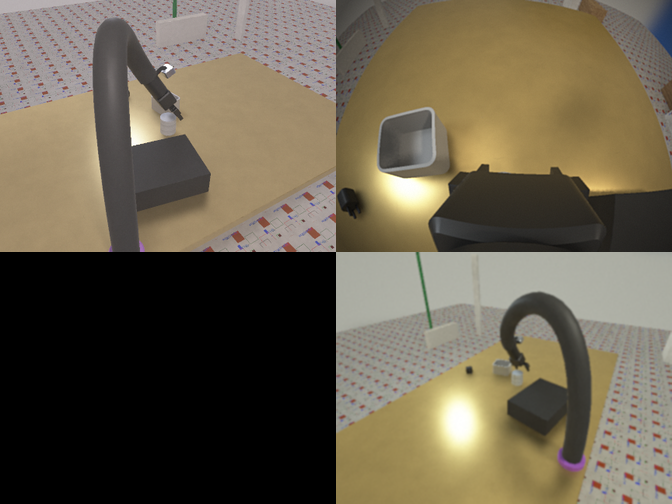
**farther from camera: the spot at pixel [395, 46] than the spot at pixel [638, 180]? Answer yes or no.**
Yes.

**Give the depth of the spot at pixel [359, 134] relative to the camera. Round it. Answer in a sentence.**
The range from the camera to the spot at pixel [359, 134] is 0.24 metres.

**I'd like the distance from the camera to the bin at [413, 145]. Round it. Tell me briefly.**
The camera depth at the bin at [413, 145] is 0.24 metres.

